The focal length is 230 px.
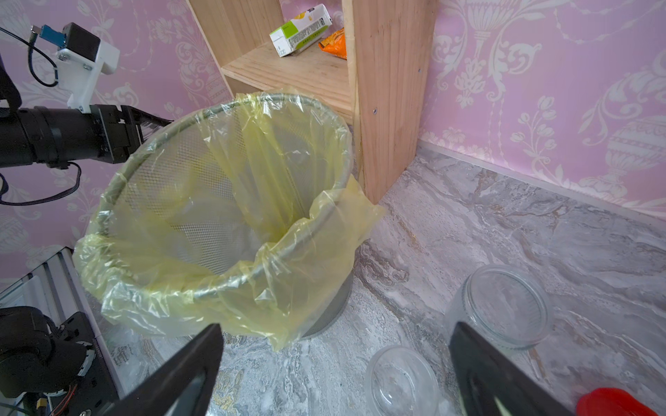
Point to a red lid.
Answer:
(612,403)

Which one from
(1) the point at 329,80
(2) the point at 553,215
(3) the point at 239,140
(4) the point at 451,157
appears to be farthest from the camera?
(4) the point at 451,157

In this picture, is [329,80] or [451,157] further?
[451,157]

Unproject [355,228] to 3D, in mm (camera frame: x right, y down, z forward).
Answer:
(19, 19, 196)

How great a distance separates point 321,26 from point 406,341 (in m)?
0.59

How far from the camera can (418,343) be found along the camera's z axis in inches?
13.60

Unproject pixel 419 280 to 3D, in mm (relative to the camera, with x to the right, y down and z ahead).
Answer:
(147, 121, 398)

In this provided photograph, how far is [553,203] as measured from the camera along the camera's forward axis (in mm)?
445

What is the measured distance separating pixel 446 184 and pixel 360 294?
0.964 ft

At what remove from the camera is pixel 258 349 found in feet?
1.22

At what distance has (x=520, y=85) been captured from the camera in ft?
1.37

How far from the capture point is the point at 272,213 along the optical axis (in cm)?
39.0

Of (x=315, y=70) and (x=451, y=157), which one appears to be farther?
(x=451, y=157)

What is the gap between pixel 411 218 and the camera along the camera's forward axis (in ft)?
1.54

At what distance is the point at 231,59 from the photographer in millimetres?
525

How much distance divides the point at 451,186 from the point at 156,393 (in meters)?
0.54

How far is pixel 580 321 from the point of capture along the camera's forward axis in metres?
0.33

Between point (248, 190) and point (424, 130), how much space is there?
18.32 inches
